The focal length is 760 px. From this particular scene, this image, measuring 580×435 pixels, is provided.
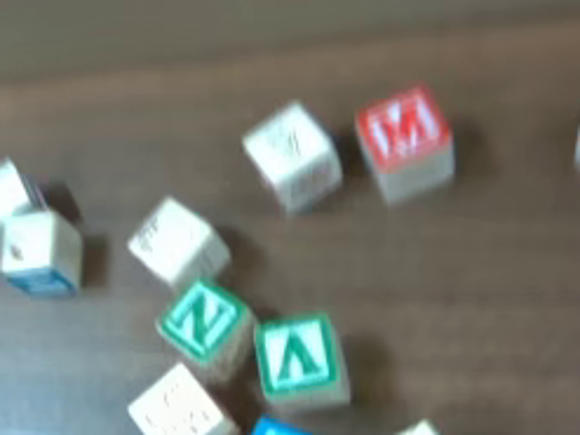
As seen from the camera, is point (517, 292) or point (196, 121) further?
point (196, 121)

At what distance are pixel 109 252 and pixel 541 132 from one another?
202mm

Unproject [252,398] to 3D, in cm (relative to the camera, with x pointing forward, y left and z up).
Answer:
(32.8, 1.7, -7.7)

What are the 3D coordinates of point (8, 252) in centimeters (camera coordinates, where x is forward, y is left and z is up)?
(35.4, 13.7, -1.7)

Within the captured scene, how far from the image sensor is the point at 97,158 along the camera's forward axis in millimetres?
405

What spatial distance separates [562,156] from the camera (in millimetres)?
349

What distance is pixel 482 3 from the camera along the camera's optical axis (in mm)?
380

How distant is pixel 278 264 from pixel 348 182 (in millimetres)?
50

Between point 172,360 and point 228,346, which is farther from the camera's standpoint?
point 172,360

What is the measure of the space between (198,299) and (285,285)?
0.045 metres

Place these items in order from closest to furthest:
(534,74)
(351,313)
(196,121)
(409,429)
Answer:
(409,429), (351,313), (534,74), (196,121)

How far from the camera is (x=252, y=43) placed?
0.409 meters

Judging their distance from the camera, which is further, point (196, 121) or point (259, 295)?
point (196, 121)

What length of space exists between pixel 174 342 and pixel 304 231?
8.3 cm

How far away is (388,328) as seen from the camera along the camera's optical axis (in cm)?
33.0

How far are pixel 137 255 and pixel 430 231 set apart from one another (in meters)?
0.127

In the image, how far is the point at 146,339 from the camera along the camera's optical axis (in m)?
0.350

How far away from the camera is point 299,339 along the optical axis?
0.995ft

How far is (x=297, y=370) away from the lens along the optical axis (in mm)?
298

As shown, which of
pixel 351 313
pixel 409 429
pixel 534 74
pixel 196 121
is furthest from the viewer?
pixel 196 121

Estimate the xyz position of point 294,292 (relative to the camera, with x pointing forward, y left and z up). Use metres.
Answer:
(0.346, -0.001, -0.033)

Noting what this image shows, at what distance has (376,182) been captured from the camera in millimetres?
361
